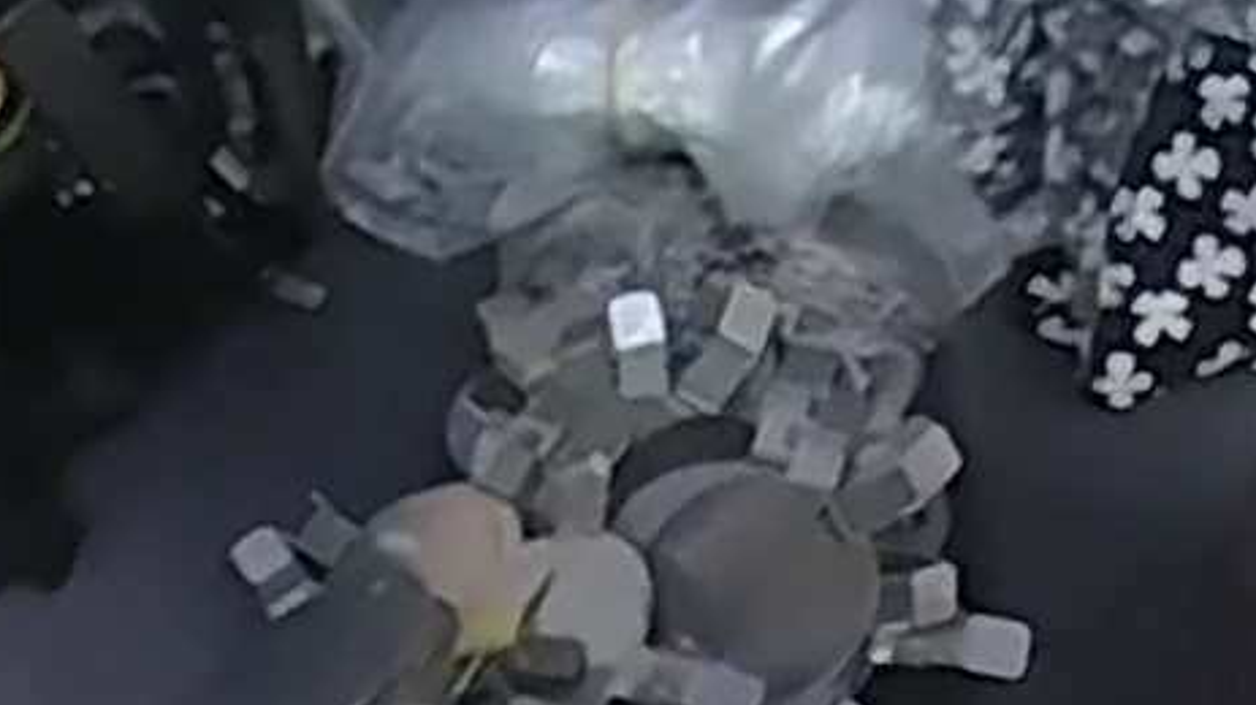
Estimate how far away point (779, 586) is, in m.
0.491
